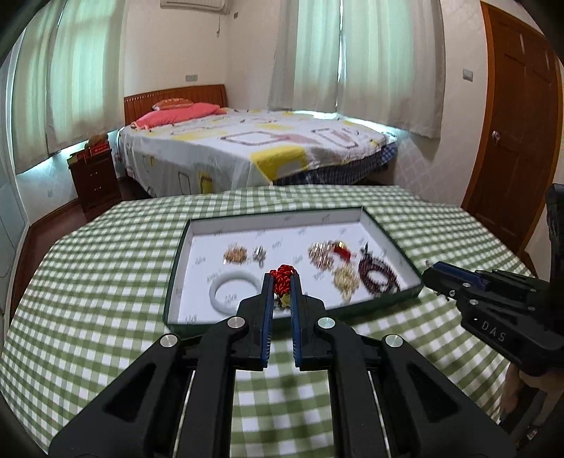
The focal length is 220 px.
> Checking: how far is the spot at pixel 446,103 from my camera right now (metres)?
approx. 1.072 metres
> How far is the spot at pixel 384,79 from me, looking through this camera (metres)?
approx. 1.239 metres
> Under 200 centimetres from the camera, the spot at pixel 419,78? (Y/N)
Y
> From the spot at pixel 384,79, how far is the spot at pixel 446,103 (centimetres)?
approx. 51.9 centimetres
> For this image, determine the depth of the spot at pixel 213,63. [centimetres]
approx. 213.4 centimetres
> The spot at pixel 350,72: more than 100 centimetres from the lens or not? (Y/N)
Y
